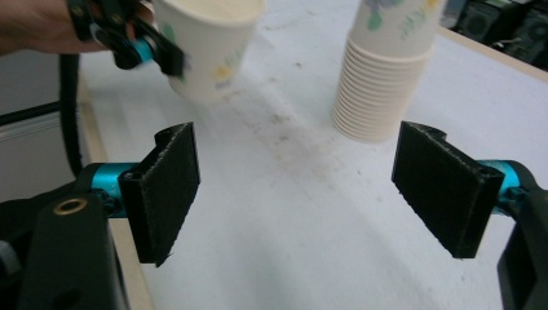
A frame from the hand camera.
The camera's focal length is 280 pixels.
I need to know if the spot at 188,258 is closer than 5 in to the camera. no
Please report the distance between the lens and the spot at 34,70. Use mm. 1561 mm
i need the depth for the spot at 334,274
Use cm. 20.4 cm
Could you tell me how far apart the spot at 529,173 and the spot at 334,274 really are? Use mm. 151 mm
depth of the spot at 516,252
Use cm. 6.7 cm
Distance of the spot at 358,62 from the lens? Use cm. 24.0 cm
